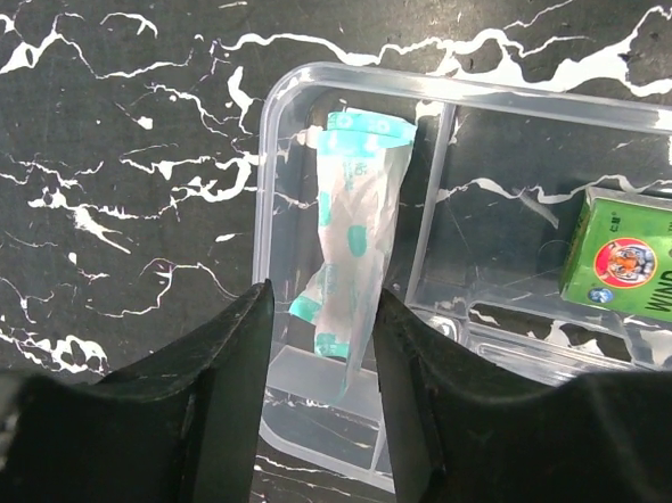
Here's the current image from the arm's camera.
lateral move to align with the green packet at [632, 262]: Right: 88 millimetres
